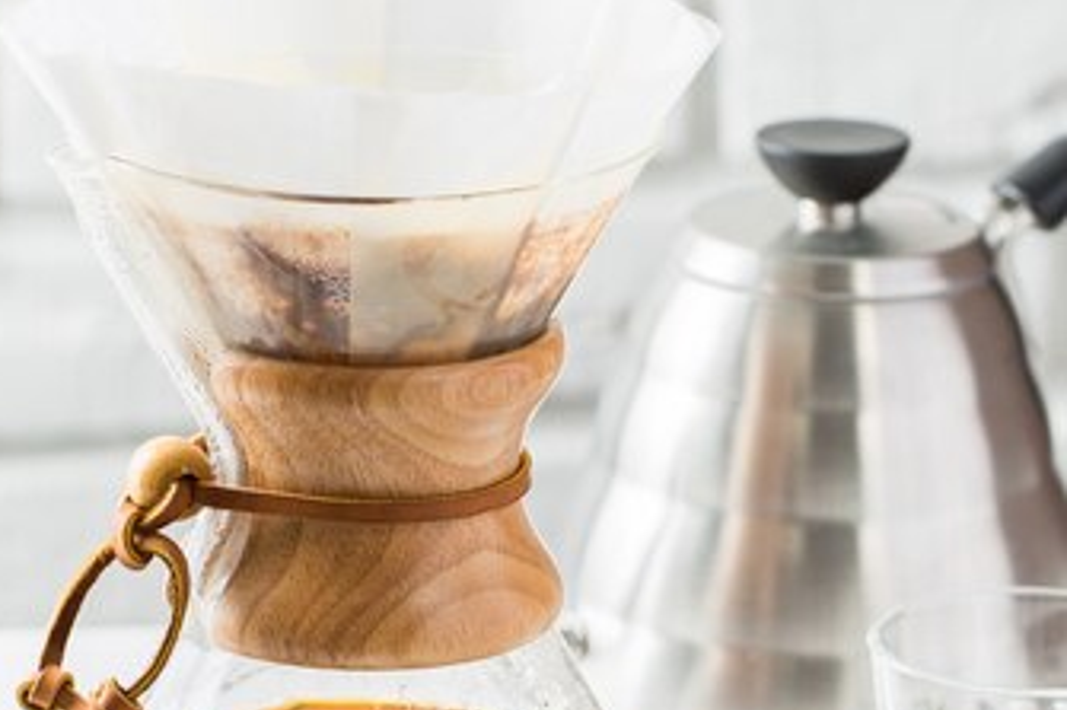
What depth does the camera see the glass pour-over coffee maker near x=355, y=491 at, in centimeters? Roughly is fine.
It's 116 centimeters away.
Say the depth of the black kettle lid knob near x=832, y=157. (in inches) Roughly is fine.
Somewhere near 53 inches.
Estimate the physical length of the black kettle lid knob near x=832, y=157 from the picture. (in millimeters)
About 39 millimeters, I think.
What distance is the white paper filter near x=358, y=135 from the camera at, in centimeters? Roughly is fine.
That's 112 centimeters.
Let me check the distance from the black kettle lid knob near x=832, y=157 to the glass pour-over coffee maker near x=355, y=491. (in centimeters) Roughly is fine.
About 24 centimeters apart.
